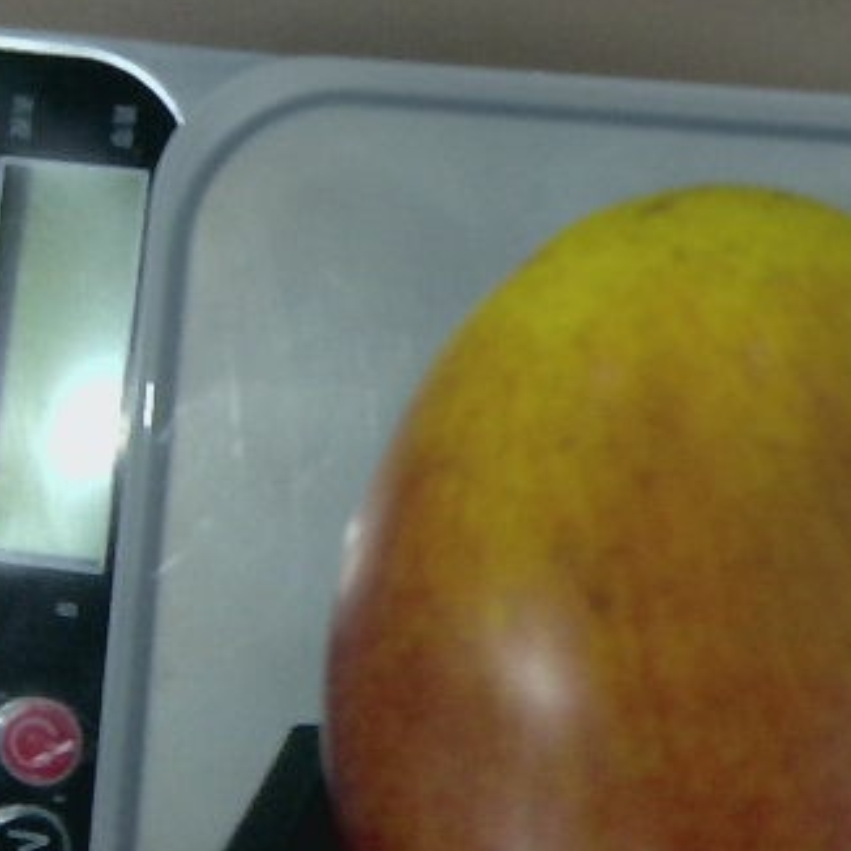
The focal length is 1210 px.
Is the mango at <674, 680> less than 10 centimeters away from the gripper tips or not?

Yes.

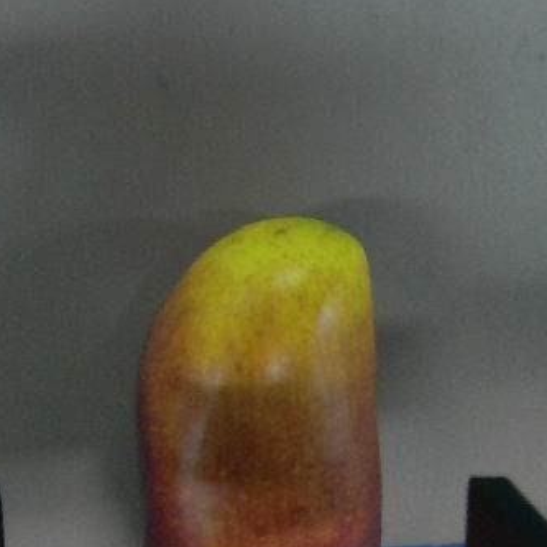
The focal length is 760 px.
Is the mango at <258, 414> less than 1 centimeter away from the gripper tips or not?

No.

